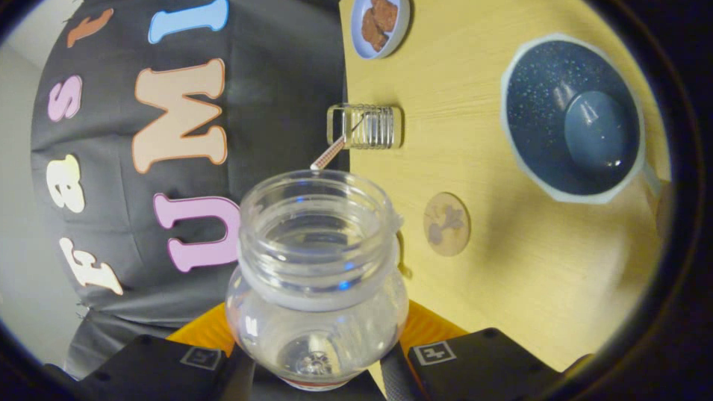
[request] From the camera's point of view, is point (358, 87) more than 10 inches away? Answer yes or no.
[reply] Yes.
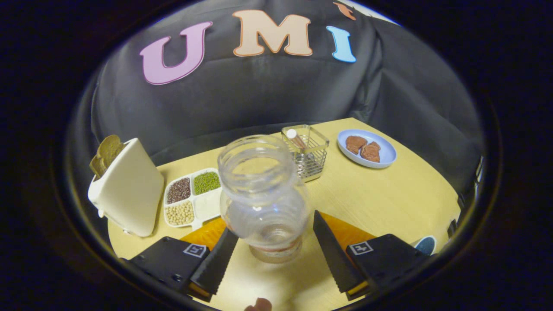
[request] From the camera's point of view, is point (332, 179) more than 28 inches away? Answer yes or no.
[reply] No.
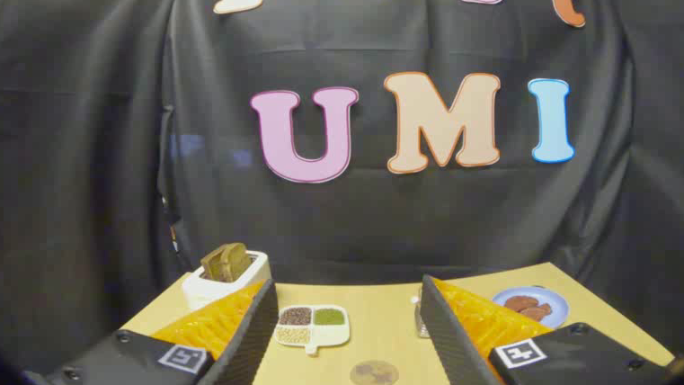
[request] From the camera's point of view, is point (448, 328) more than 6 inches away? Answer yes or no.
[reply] No.
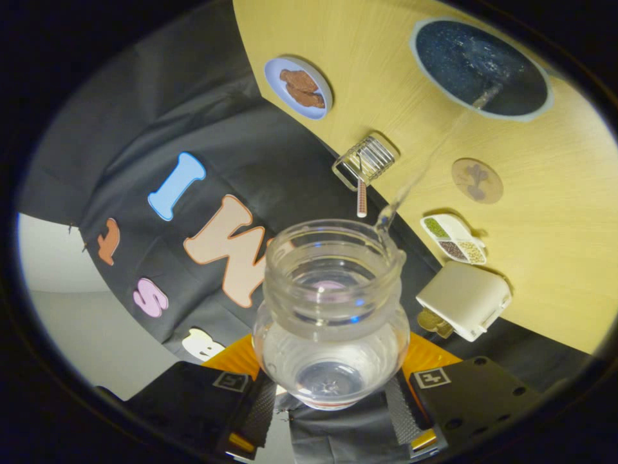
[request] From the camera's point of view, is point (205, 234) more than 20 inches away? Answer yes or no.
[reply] Yes.
